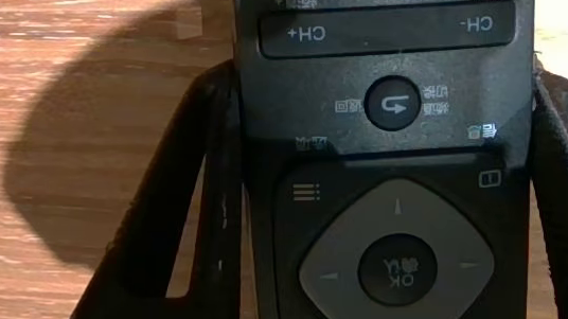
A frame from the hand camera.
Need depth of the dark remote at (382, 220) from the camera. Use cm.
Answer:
8.5
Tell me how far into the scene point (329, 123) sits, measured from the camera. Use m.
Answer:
0.083
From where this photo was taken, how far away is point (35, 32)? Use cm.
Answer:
14.4
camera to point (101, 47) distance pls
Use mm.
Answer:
143
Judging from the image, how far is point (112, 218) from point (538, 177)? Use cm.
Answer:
10.7
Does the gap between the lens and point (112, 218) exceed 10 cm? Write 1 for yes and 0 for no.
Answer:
1
